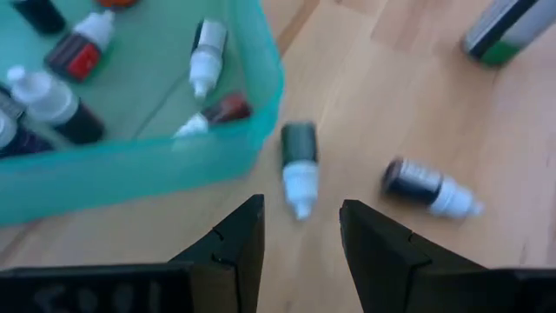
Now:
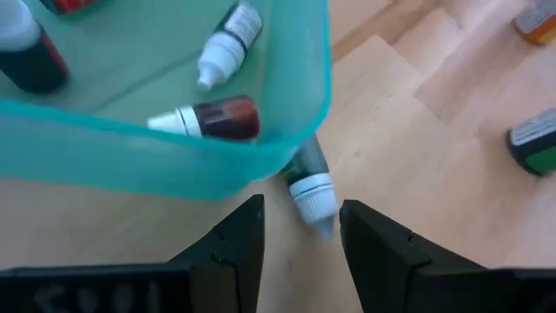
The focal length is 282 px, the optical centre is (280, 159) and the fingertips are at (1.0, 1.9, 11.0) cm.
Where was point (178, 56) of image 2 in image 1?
[173, 80]
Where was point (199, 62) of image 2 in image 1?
[190, 78]
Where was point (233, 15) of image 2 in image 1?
[201, 32]
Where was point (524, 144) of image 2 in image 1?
[477, 44]
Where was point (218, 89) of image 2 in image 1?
[212, 93]
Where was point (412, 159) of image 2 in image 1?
[383, 93]
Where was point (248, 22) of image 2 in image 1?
[215, 31]
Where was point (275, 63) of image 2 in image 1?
[247, 56]
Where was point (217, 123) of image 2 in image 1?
[222, 118]
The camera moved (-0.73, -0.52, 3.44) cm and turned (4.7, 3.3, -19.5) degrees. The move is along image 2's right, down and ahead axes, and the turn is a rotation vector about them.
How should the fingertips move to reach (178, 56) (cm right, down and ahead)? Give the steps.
Match in image 1: (173, 80)
Lens distortion: small
Without the rotation = (173, 80) rotated by (-4.7, -3.3, 19.5) degrees = (186, 69)
Shift in y = 69 − 56 = 13 px
Pixels from centre = 69 − 159 = -90 px
Depth = (focal length × move down − pixels from centre × move ahead) / shift = (282 × (-0.52) − (-90) × 3.44) / 13 = (-146.64 − (-309.6)) / 13 = 162.96 / 13 = 12.5 cm
Right of the camera = (x − centre x) × depth / focal length = (178 − 280) × 12.5 / 282 = -4.5 cm
Down from the camera = (y − centre y) × depth / focal length = (56 − 159) × 12.5 / 282 = -4.6 cm
Offset = (right, down, depth) − fingertips = (-4.5, -4.6, 12.5) − (1.0, 1.9, 11.0) = (-5.5, -6.5, 1.5) cm
Between the fingers? no
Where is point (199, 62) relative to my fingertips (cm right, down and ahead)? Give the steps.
Match in image 1: (190, 78)
Lens distortion: small, but the point shifts too little to triangulate reliably
Depth ≈ 12.3 cm
Right of the camera = (x − centre x) × depth / focal length = (199 − 280) × 12.3 / 282 = -3.5 cm
Down from the camera = (y − centre y) × depth / focal length = (62 − 159) × 12.3 / 282 = -4.2 cm
Offset = (right, down, depth) − fingertips = (-3.5, -4.2, 12.3) − (1.0, 1.9, 11.0) = (-4.5, -6.1, 1.3) cm
Between the fingers? no
